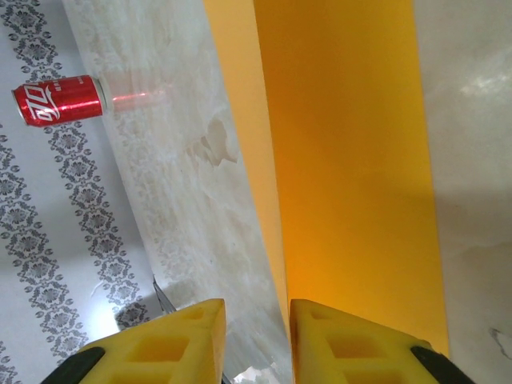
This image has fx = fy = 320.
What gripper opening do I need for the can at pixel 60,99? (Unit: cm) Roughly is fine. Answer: I'd estimate 6 centimetres.
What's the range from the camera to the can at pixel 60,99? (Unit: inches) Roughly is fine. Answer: Approximately 18 inches.
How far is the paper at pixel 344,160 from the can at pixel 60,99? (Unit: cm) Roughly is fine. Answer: They're about 50 centimetres apart.
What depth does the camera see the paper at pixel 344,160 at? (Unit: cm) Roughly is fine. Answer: Depth: 10 centimetres.
